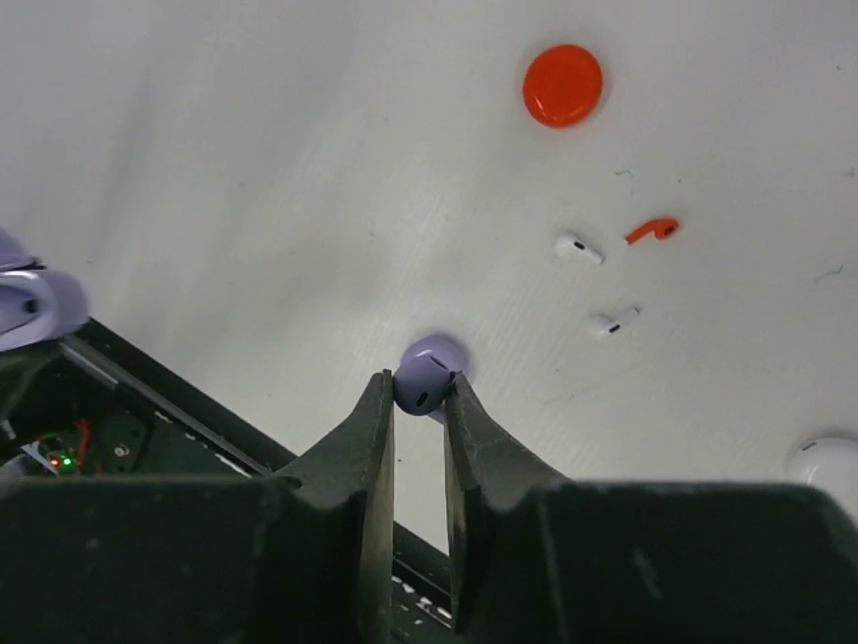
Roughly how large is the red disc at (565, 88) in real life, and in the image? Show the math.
Actual span ≈ 4.7 cm
Endpoints: (535, 59), (589, 112)
Apparent span = √((589 − 535)² + (112 − 59)²) = 76 px
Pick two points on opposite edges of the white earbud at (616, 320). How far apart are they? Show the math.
Actual span ≈ 3.2 cm
Endpoints: (590, 329), (639, 313)
Apparent span = √((639 − 590)² + (329 − 313)²) = 52 px
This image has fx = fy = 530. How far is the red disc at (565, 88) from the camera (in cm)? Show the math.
Distance from the camera = focal length × actual span ÷ apparent span = 530 × 4.7 ÷ 76 = 32.8 cm
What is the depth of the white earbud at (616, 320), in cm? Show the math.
Distance from the camera = focal length × actual span ÷ apparent span = 530 × 3.2 ÷ 52 = 32.6 cm
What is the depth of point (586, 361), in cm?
35.7
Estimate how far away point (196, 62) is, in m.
0.41
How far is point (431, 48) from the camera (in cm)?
35.7
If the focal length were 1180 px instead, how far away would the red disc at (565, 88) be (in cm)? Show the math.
Distance from the camera = focal length × actual span ÷ apparent span = 1180 × 4.7 ÷ 76 = 73.0 cm
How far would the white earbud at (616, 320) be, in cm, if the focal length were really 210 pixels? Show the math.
Distance from the camera = focal length × actual span ÷ apparent span = 210 × 3.2 ÷ 52 = 12.9 cm
